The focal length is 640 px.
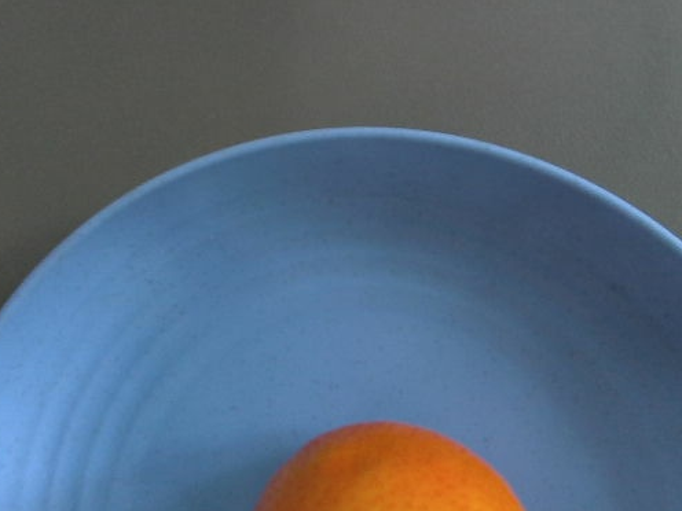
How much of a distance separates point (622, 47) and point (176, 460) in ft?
0.567

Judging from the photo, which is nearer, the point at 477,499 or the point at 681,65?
the point at 477,499

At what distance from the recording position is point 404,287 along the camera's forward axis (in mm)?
178

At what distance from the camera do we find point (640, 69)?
6.94 inches

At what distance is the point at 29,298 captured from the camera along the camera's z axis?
166 mm

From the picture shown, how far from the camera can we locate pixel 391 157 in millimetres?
157

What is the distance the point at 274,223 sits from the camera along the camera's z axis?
173 mm

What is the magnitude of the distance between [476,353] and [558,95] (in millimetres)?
76

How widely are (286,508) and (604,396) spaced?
90mm

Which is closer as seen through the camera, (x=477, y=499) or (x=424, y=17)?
(x=477, y=499)

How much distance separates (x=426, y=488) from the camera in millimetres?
130

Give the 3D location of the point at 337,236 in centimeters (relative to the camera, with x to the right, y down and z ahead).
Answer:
(-0.1, -0.5, 17.6)

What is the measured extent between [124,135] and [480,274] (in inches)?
4.49

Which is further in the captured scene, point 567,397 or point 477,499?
point 567,397

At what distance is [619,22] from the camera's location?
0.177 m

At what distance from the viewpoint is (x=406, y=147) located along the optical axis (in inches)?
6.04

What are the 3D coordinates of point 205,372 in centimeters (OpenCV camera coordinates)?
(-3.9, 3.4, 18.5)

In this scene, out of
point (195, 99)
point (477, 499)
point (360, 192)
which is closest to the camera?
point (477, 499)

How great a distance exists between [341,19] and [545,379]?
11.8cm

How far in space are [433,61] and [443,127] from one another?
20mm

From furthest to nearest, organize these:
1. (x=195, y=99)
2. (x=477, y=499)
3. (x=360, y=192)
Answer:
(x=195, y=99) → (x=360, y=192) → (x=477, y=499)

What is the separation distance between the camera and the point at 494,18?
181mm

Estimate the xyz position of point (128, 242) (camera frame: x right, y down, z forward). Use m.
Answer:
(-0.056, -0.003, 0.168)
